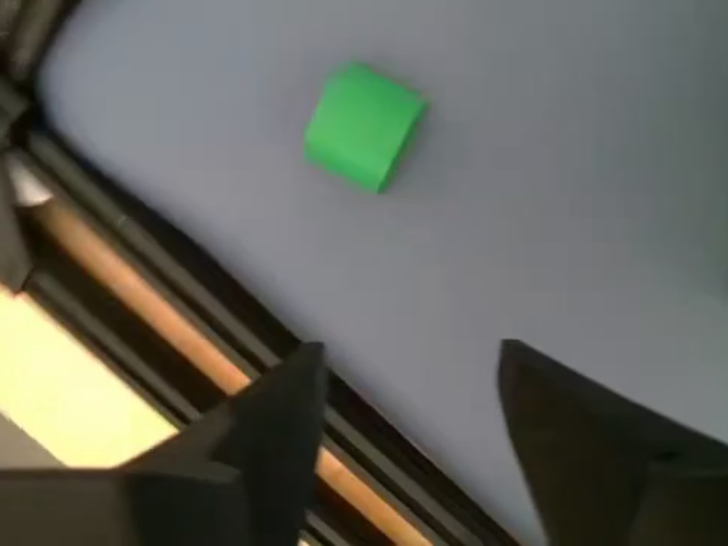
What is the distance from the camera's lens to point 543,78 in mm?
166

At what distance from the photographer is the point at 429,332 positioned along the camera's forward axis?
0.21 metres

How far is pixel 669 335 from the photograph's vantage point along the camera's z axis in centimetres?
18.5

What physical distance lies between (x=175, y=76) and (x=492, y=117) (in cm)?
12.8

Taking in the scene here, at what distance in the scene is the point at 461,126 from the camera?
17.9cm

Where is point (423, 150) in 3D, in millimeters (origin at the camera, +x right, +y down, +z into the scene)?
(23, -46, 186)

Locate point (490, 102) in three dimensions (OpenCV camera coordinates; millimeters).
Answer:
(45, -61, 174)

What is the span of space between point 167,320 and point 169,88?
0.11 meters

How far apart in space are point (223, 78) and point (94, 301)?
13.5 cm

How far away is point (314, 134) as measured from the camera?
17.5 cm

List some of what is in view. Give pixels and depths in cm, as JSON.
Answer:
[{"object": "stubby green block", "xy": [366, 125], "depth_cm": 17.0}]

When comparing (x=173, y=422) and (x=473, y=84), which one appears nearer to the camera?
(x=473, y=84)

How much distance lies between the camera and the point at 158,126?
212 mm

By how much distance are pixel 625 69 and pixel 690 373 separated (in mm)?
119

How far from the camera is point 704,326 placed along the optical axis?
0.590 feet

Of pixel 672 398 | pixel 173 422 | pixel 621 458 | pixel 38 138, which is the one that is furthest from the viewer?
pixel 173 422

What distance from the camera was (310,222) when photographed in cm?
20.9

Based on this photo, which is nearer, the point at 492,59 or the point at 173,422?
the point at 492,59
